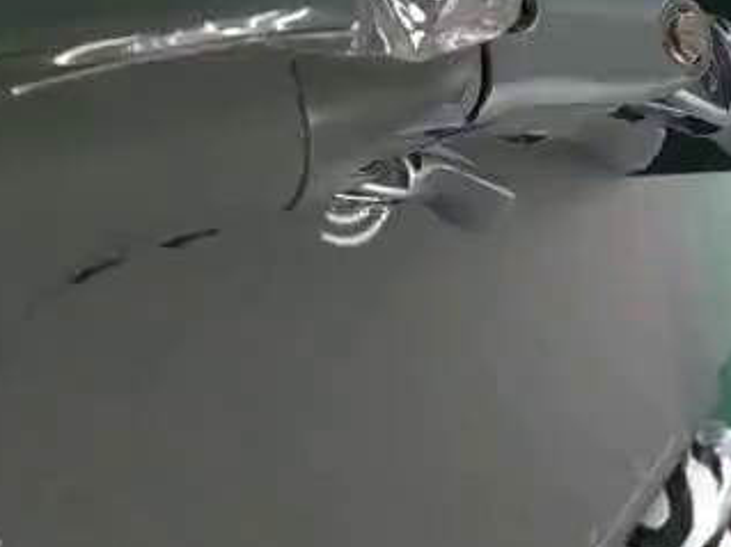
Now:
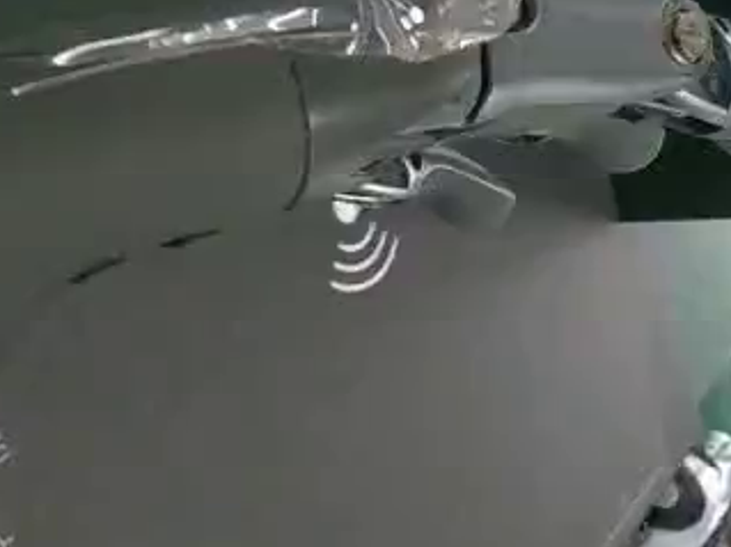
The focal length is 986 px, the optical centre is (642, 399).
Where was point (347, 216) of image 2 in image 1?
hidden
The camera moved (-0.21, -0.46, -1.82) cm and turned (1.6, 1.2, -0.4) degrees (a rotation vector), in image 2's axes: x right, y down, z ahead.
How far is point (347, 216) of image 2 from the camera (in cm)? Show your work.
In image 1: hidden, so can't triangulate
Depth by eye ≈ 30.5 cm
